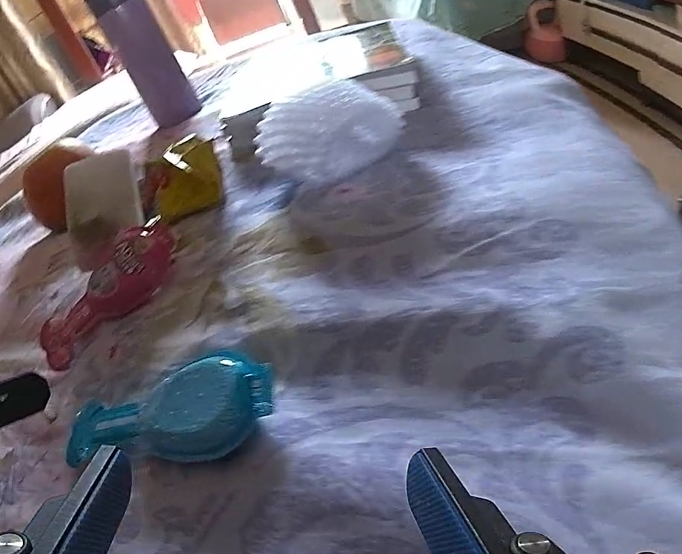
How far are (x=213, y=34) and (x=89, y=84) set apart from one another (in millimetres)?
1214

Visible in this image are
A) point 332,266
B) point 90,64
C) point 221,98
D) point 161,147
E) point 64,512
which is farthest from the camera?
point 90,64

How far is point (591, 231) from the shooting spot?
6.38 inches

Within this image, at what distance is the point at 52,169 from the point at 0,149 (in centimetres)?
197.7

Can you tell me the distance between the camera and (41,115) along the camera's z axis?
1.69 metres

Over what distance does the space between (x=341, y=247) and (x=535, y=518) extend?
135 mm

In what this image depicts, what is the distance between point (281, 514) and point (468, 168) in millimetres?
176

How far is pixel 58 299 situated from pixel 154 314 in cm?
10.0

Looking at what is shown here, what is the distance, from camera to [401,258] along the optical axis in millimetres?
184

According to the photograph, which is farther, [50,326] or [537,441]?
[50,326]

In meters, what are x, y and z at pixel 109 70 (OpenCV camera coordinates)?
(-1.398, -1.370, 2.440)

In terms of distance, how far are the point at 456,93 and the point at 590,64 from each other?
4.568ft

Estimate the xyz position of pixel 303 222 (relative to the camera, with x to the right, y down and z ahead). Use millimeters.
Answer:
(-18, -27, 225)

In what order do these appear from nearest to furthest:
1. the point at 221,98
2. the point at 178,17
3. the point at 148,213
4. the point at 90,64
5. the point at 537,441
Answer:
the point at 537,441 < the point at 148,213 < the point at 221,98 < the point at 90,64 < the point at 178,17

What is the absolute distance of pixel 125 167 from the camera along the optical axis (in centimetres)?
25.6

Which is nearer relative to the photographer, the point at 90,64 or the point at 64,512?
the point at 64,512

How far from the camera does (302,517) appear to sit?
120mm

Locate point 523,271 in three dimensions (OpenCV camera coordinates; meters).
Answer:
(0.067, -0.003, 0.159)

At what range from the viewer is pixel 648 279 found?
13.8cm

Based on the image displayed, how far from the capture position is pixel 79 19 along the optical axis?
243.7cm

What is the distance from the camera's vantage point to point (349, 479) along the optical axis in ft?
0.41

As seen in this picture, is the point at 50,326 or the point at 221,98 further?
the point at 221,98

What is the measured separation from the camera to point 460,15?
1.35m
